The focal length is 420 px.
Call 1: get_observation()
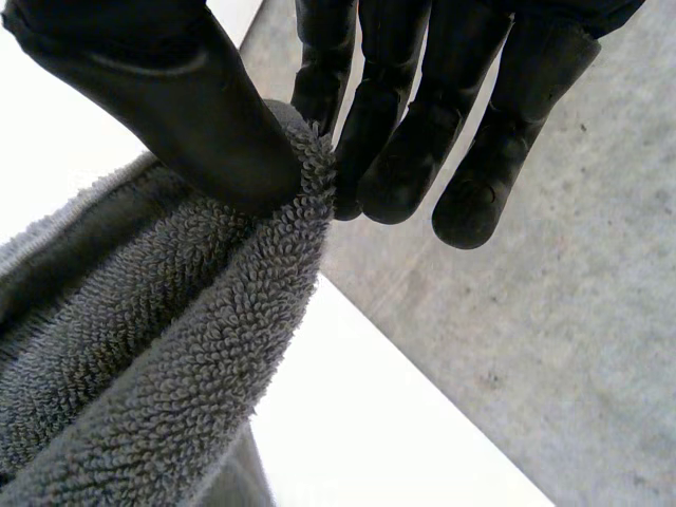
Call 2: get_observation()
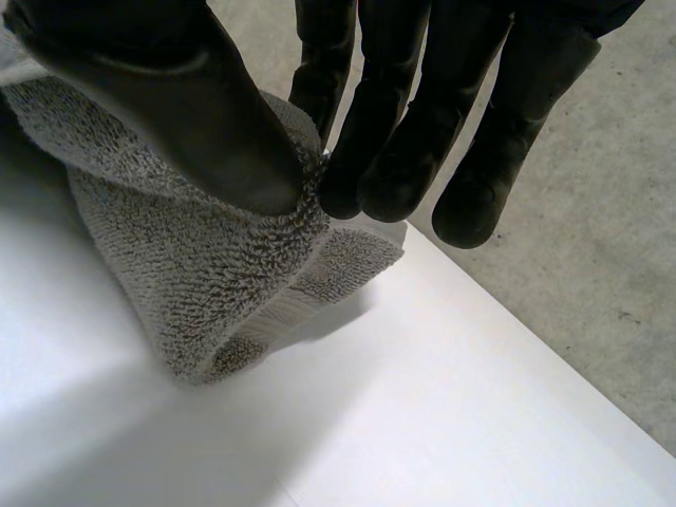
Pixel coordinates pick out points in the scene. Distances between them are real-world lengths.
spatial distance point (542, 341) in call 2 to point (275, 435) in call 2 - 21.6 in.
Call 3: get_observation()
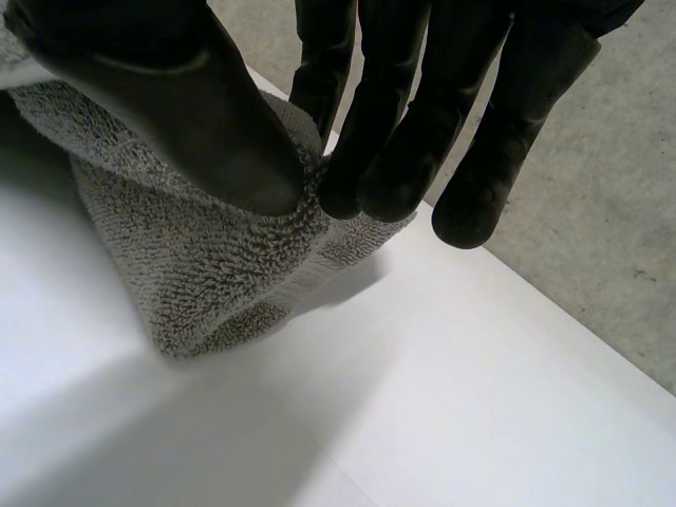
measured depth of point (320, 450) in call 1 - 16.6 in.
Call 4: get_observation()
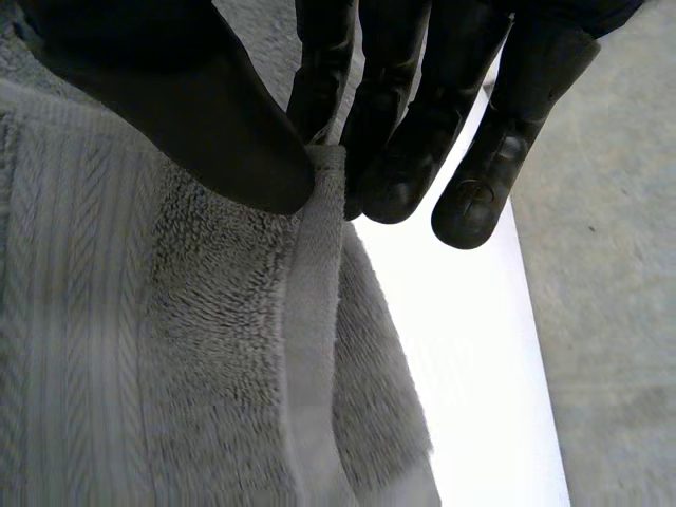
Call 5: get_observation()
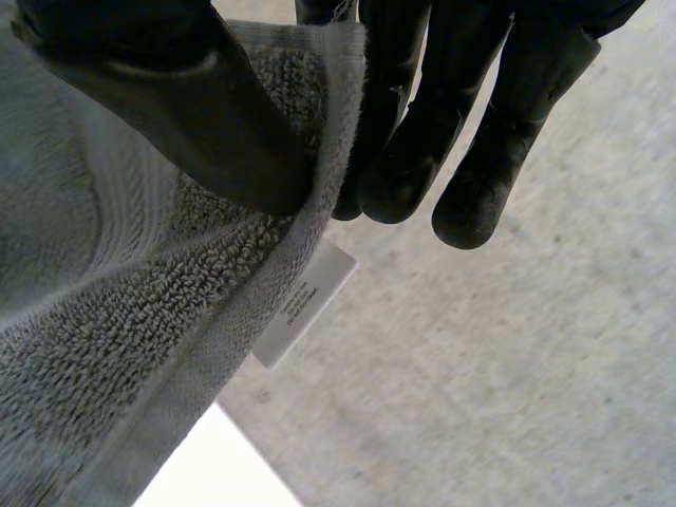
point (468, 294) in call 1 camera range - 25.1 in.
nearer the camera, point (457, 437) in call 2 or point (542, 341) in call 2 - Point (457, 437) in call 2.
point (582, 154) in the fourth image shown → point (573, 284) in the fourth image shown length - 8.3 in.
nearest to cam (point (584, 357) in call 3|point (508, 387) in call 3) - Point (508, 387) in call 3.
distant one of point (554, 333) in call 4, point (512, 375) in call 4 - Point (554, 333) in call 4.
